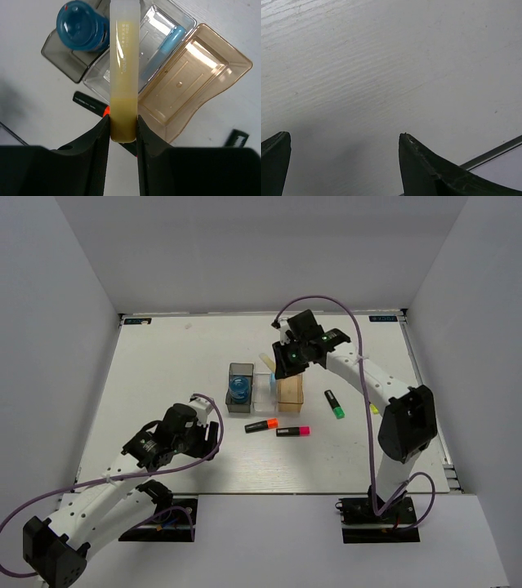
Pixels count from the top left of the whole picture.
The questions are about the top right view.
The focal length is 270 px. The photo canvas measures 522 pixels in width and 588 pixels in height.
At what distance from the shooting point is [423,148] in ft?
0.391

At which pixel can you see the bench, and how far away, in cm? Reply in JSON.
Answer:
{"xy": [345, 45], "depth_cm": 21.9}

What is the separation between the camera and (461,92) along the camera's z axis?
0.261 meters

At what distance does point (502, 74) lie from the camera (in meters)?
0.271

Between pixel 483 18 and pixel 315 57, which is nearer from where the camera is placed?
pixel 315 57

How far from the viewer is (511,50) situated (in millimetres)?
269

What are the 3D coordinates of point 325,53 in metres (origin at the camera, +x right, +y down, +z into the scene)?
(-0.055, -0.036, 0.215)

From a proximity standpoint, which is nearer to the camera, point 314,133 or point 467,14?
point 314,133

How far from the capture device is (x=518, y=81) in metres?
0.278

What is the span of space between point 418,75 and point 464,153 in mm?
94

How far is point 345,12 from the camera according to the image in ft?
0.705

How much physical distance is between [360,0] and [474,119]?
0.506 feet

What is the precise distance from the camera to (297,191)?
22.8 centimetres

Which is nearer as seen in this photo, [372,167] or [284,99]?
[284,99]

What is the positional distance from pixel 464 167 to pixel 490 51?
115mm

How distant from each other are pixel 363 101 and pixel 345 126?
0.027 m

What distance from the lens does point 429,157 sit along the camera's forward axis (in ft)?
0.351

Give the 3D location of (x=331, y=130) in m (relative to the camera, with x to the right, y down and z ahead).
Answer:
(-0.053, 0.028, 0.228)
